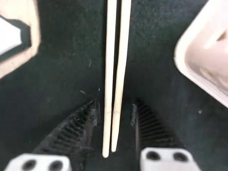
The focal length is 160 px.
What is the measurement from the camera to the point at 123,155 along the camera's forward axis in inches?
5.84

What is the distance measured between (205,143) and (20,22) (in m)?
0.185

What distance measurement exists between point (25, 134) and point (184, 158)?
0.119m

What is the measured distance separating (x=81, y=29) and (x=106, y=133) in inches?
3.36

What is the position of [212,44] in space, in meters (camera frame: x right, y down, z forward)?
(0.062, -0.024, 0.100)

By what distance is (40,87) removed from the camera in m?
0.122

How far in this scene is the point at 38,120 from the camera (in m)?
0.129

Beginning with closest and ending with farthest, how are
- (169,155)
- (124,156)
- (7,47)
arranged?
(169,155), (7,47), (124,156)

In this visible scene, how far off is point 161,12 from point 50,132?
0.126m

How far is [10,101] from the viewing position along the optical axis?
4.82 inches

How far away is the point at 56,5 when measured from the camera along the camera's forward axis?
10.7 centimetres

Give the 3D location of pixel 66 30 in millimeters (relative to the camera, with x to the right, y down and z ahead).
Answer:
(-32, -36, 112)

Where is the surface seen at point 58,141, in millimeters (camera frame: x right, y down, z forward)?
(-29, 32, 89)

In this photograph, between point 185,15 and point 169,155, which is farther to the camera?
point 185,15

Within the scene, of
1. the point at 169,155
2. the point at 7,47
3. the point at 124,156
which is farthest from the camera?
the point at 124,156

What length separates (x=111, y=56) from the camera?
0.117m

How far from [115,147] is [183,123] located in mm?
64

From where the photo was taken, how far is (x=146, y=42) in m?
0.120

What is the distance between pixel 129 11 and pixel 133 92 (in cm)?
6.0

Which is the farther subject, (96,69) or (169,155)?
(96,69)

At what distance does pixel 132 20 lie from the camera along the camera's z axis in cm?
11.4

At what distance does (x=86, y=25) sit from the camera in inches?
4.43
